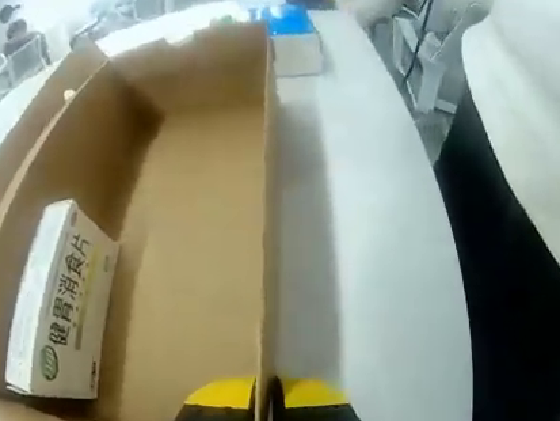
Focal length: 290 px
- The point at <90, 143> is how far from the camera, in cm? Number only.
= 19.1
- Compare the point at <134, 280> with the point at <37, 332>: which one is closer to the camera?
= point at <37, 332>
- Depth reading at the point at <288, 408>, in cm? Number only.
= 7.1
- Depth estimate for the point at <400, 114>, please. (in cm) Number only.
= 25.8
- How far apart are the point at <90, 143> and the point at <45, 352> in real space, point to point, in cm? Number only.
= 16.2
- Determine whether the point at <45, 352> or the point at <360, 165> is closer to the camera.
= point at <45, 352>
